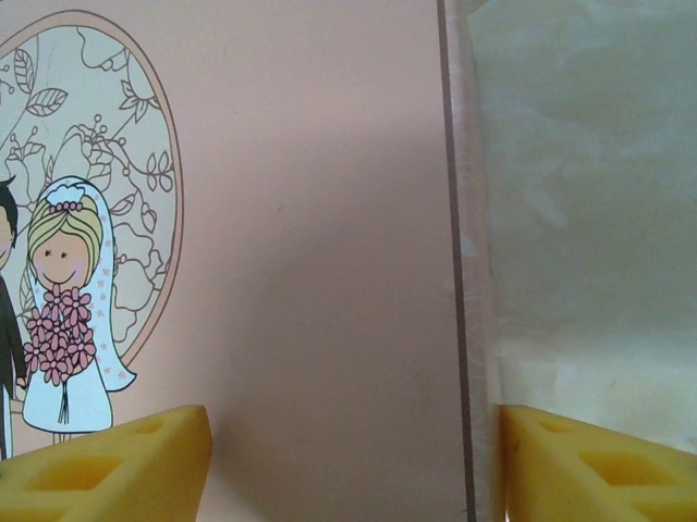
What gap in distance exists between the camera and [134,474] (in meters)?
0.064

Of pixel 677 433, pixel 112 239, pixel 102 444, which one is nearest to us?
pixel 102 444

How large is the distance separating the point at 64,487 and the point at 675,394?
0.164m

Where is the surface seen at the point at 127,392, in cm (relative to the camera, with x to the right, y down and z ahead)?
(-5.5, 3.2, 10.6)

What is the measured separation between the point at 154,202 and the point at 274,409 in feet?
0.194

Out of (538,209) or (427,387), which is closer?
(427,387)

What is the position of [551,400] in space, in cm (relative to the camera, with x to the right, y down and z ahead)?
(7.0, 4.7, 14.7)

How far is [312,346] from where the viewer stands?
0.088 m

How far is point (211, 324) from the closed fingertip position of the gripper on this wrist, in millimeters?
39

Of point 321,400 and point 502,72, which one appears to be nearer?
point 321,400

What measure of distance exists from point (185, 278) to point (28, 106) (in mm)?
82

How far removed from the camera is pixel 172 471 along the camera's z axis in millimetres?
76

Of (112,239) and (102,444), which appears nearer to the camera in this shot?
(102,444)

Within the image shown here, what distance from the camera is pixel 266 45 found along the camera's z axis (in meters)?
0.097

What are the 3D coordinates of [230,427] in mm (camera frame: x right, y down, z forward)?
(-26, 36, 94)

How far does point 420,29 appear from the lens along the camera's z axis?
0.084 meters

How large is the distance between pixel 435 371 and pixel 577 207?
0.337 feet

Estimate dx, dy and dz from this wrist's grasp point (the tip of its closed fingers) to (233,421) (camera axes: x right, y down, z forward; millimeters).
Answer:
(-26, -1, 1)

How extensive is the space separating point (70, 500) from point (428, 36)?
0.318 feet

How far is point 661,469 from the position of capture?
2.57 inches

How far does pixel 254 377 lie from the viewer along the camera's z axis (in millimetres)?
93

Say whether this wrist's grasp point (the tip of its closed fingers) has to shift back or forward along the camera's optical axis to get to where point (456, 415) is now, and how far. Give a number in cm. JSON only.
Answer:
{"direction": "back", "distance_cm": 1.7}

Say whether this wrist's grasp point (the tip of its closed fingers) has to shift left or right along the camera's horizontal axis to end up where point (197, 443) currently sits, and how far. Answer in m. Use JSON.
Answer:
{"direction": "left", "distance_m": 0.032}

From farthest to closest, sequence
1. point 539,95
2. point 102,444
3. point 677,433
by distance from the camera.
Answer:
point 539,95, point 677,433, point 102,444

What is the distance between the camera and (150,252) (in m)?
0.106

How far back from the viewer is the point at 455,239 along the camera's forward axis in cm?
7.9

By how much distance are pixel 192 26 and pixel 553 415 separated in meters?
0.121
